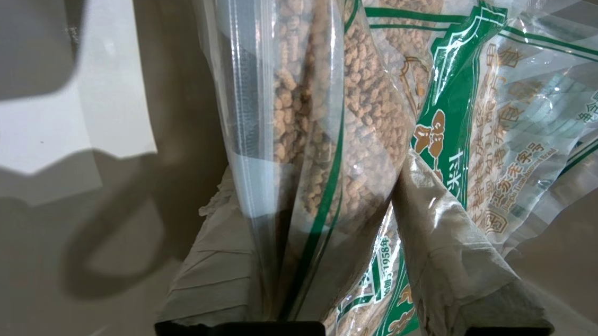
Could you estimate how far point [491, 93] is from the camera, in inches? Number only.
7.1
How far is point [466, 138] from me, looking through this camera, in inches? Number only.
6.6
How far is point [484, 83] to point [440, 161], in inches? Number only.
1.9
